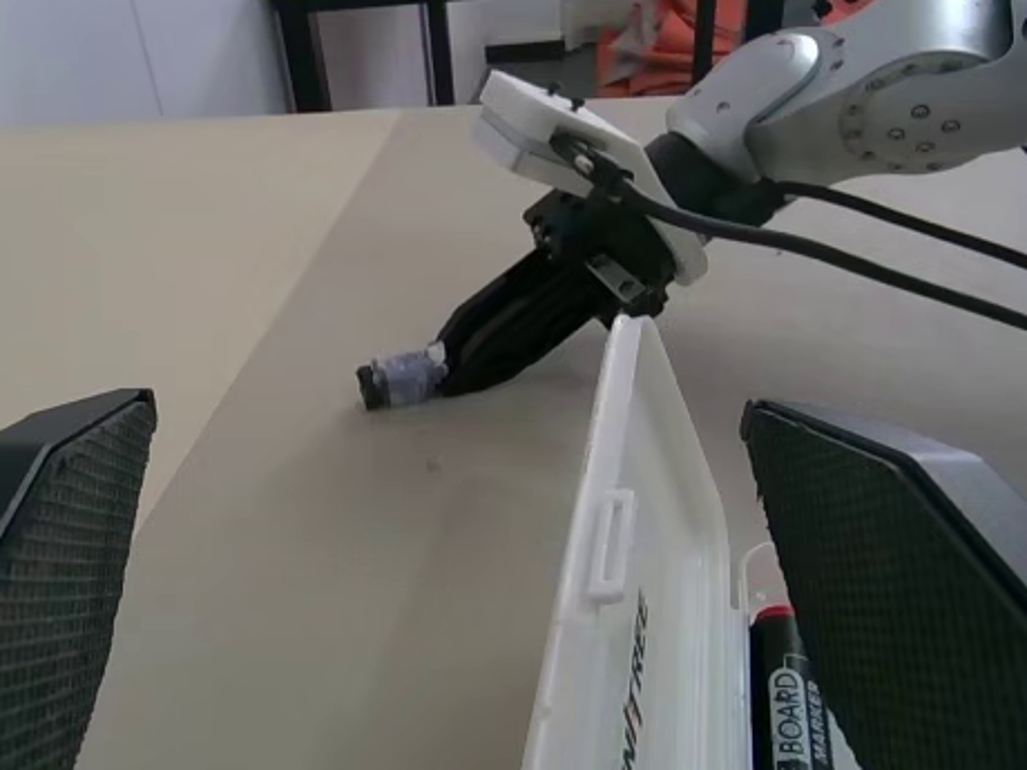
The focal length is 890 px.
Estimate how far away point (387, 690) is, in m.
0.254
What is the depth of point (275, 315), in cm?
44.9
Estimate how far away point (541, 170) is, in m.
0.307
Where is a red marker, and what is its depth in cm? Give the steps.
Location: (786, 722)
Edge pixels: (754, 755), (832, 752)
Size in the image = sqrt((832 - 754)^2 + (755 - 752)^2) = 78 px
Actual size ≈ 1.8 cm
Depth = focal length * actual size / size in the image = 890 * 1.8 / 78 = 20.5 cm
